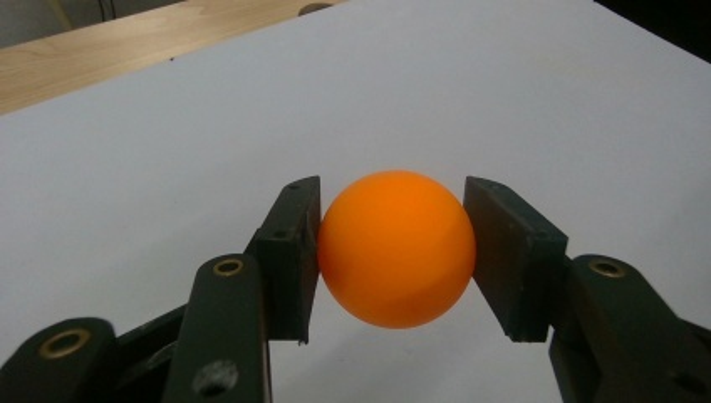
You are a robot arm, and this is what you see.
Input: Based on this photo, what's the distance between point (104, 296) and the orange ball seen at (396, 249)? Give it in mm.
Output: 157 millimetres
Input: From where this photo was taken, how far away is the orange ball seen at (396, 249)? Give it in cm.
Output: 8.6 centimetres
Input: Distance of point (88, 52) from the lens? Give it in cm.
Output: 29.0 centimetres
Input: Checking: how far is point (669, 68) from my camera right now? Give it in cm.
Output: 32.7 centimetres
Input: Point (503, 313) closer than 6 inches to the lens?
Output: yep
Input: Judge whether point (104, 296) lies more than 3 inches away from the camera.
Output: yep
